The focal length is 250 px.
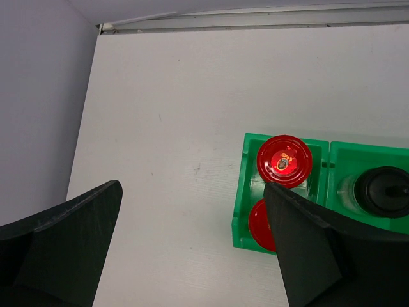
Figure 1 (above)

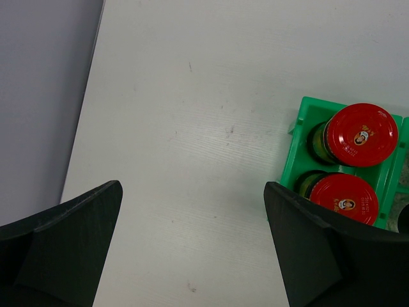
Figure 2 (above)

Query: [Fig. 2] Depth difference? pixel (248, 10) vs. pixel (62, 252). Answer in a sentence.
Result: The camera's distance to pixel (248, 10) is greater than its distance to pixel (62, 252) by 33 cm.
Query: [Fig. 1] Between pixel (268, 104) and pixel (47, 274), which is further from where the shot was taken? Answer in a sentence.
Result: For pixel (47, 274) versus pixel (268, 104), the deeper object is pixel (268, 104).
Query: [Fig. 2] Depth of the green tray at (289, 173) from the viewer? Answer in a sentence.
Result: The range from the camera to the green tray at (289, 173) is 32 cm.
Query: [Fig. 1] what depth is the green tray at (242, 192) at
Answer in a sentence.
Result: Measured from the camera, the green tray at (242, 192) is 37 cm away.
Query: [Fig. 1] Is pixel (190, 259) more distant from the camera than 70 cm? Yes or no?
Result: no
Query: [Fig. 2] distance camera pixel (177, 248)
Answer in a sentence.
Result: The image puts pixel (177, 248) at a depth of 43 cm.
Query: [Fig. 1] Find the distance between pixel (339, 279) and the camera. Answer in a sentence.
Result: Along the camera's viewing axis, pixel (339, 279) is 7 cm out.
